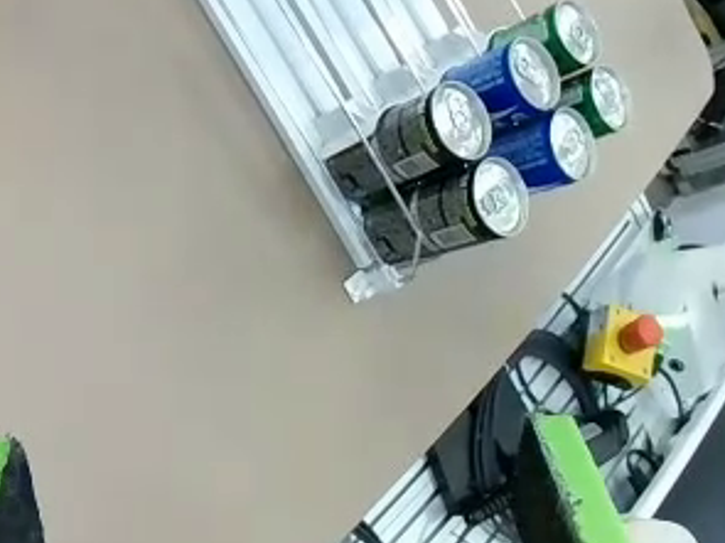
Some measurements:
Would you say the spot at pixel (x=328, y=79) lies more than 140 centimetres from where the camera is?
No

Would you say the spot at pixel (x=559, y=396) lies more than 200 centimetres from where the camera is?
No

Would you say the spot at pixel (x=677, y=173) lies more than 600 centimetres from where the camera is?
No

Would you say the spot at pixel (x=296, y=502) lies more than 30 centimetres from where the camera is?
Yes

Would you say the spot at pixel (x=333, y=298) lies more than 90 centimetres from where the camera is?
No

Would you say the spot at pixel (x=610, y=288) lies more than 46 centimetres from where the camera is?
Yes

